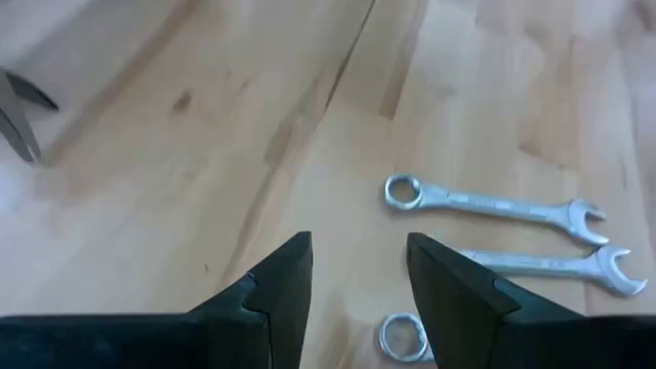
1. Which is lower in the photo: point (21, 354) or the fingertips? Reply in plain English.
Point (21, 354) is lower in the photo.
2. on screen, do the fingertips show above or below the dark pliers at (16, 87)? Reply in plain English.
In the image, the fingertips are below the dark pliers at (16, 87).
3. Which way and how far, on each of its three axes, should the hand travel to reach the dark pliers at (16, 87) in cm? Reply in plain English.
It's 18.6 cm to the left, 4.5 cm up and 9.4 cm forward.
